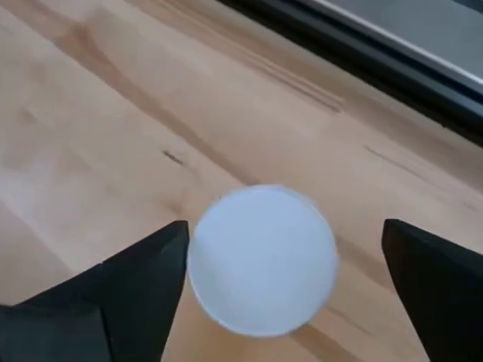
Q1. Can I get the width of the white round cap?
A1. 0.044 m.

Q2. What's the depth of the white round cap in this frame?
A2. 0.101 m.

